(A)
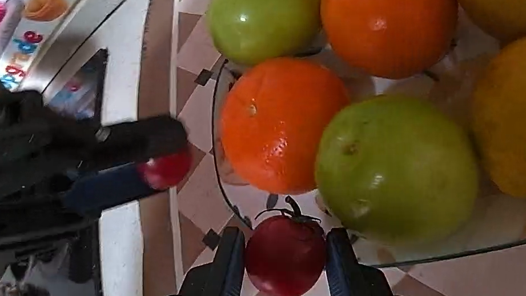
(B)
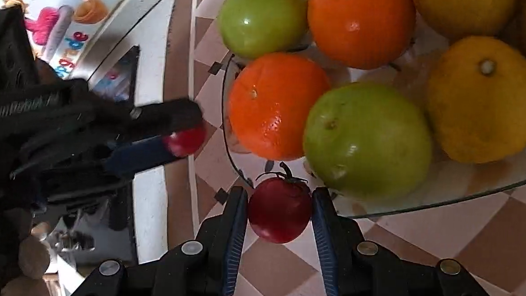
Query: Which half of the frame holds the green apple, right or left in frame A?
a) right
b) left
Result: a
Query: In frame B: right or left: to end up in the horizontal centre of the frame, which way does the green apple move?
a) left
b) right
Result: a
